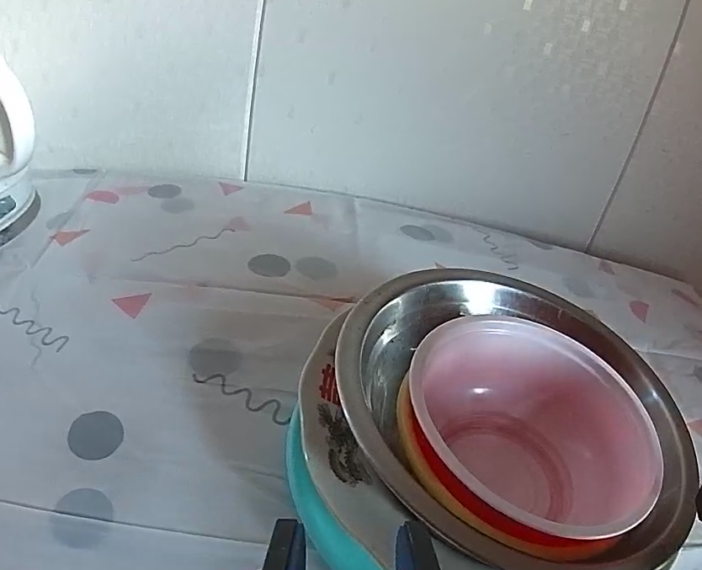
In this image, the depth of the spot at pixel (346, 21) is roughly 16.4 in.
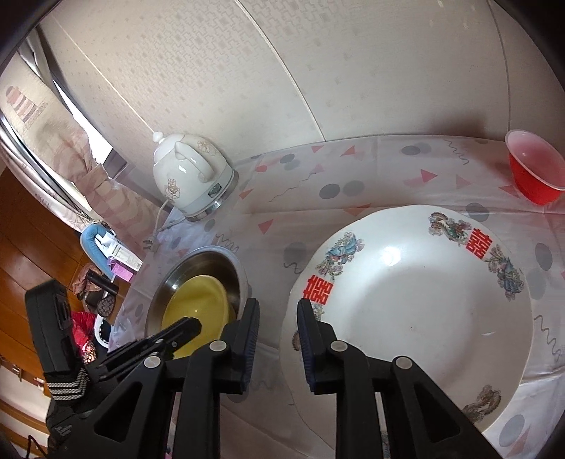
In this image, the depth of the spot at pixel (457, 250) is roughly 5.3 in.
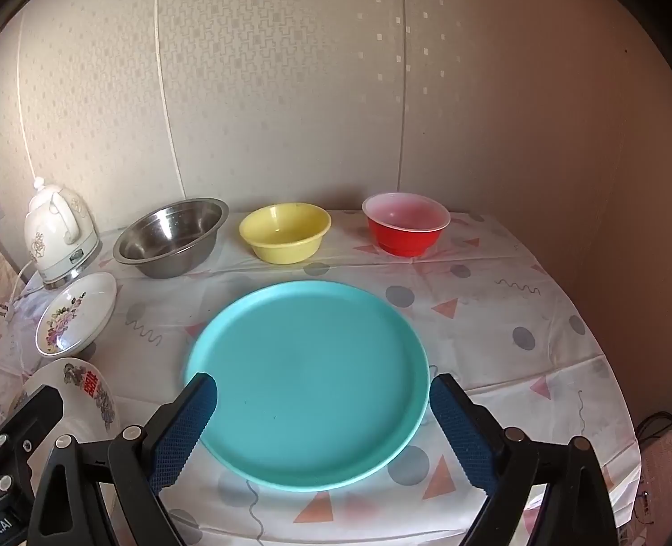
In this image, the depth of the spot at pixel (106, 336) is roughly 9.2 in.
